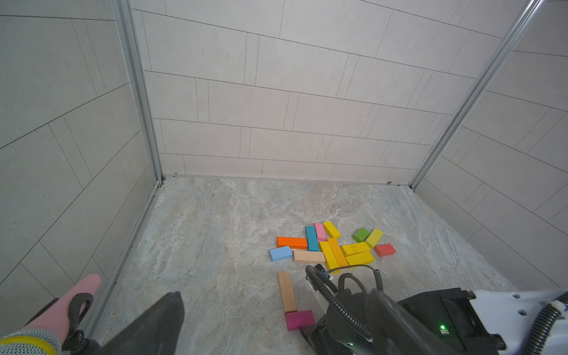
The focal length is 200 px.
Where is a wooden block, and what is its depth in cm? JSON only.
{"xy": [285, 280], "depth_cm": 47.6}
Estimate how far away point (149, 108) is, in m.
0.608
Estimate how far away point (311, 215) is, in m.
0.676
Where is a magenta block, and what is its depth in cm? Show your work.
Pixel: (298, 319)
Opposite edges: (286, 322), (313, 317)
Span in the image = sqrt((313 - 286)**2 + (322 - 317)**2) = 27 px
Actual span ~ 6.1 cm
Depth = focal length * actual span / span in the image = 200 * 6.1 / 27 = 45.2 cm
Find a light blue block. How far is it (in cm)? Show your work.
Pixel: (281, 253)
Opposite edges: (270, 256), (291, 251)
Span in the image = sqrt((291 - 270)**2 + (256 - 251)**2) = 22 px
Actual span ~ 5.8 cm
Depth = focal length * actual span / span in the image = 200 * 5.8 / 22 = 52.7 cm
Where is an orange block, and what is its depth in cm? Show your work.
Pixel: (296, 243)
Opposite edges: (277, 241), (307, 243)
Span in the image = sqrt((307 - 277)**2 + (243 - 241)**2) = 30 px
Actual span ~ 8.7 cm
Depth = focal length * actual span / span in the image = 200 * 8.7 / 30 = 58.0 cm
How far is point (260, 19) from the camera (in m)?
0.537
